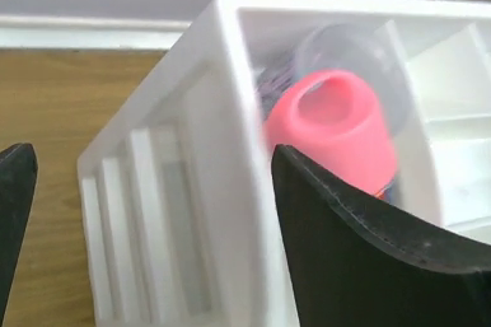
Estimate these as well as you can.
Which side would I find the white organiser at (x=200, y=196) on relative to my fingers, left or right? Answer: right
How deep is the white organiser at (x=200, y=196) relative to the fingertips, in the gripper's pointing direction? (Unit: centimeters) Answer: 2.6
